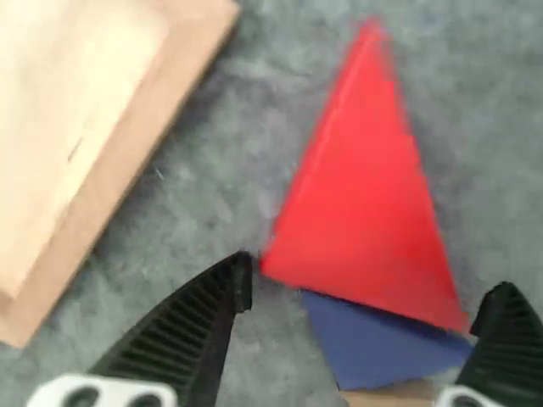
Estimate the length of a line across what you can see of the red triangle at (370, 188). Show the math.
Physical span ≈ 4.3 cm
Endpoints: (281, 214), (423, 174)
Span in pixels = √((423 − 281)² + (214 − 174)²) = 148 px
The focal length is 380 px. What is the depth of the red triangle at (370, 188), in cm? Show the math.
Depth = focal length × physical span ÷ span in pixels = 380 × 4.3 ÷ 148 = 11.0 cm
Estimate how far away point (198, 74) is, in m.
0.094
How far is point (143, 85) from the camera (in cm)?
9.6
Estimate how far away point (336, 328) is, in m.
0.133
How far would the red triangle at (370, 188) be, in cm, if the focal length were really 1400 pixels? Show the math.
Depth = focal length × physical span ÷ span in pixels = 1400 × 4.3 ÷ 148 = 40.7 cm
